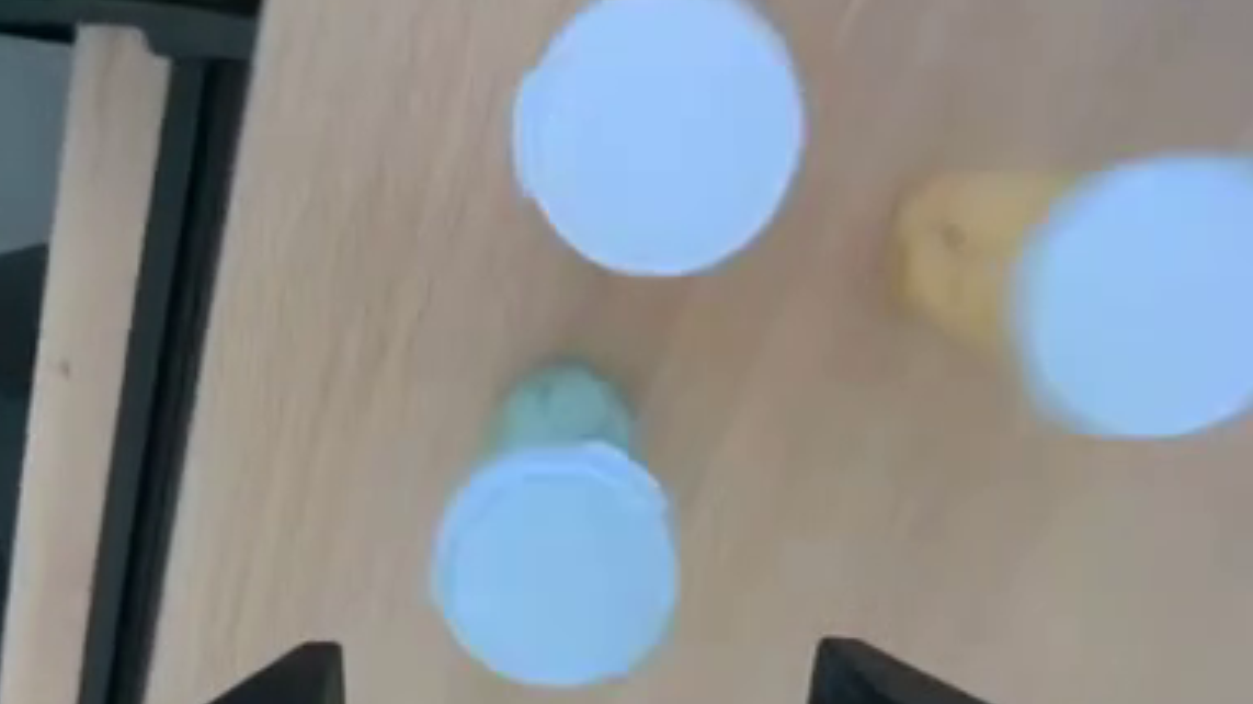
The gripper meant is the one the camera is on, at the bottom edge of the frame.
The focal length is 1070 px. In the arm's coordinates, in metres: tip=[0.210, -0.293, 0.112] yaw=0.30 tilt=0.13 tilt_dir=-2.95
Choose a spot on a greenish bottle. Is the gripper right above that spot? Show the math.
Greenish bottle: at (560, 554)
Spot straight below the gripper: (587, 653)
Error right in the picture: about -0.003 m
Error up in the picture: about 0.011 m
Picture right, in the arm's axes = (cos(yaw), sin(yaw)) = (cos(0.30), sin(0.30)) = (0.955, 0.296)
Picture up, in the arm's axes = (-sin(yaw), cos(yaw)) = (-0.296, 0.955)
Move = error right * picture right + error up * picture up = -0.003 * (0.955, 0.296) + 0.011 * (-0.296, 0.955) = (-0.006, 0.010) m
New position = tip + move = (0.210, -0.293) + (-0.006, 0.010) = (0.204, -0.283) m
Distance to move = sqrt((-0.006)^2 + 0.010^2) = 0.012 m
Lined up (within 0.02 m)? 0.012 < 0.02, so yes
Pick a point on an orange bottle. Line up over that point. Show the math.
Orange bottle: at (1113, 294)
Spot straight below the gripper: (587, 653)
Error right in the picture: about 0.049 m
Error up in the picture: about 0.038 m
Picture right, in the arm's axes = (cos(yaw), sin(yaw)) = (cos(0.30), sin(0.30)) = (0.955, 0.296)
Picture up, in the arm's axes = (-sin(yaw), cos(yaw)) = (-0.296, 0.955)
Move = error right * picture right + error up * picture up = 0.049 * (0.955, 0.296) + 0.038 * (-0.296, 0.955) = (0.036, 0.051) m
New position = tip + move = (0.210, -0.293) + (0.036, 0.051) = (0.246, -0.242) m
Distance to move = sqrt(0.036^2 + 0.051^2) = 0.062 m
Lined up before the move (within 0.02 m)? 0.062 >= 0.02, so no
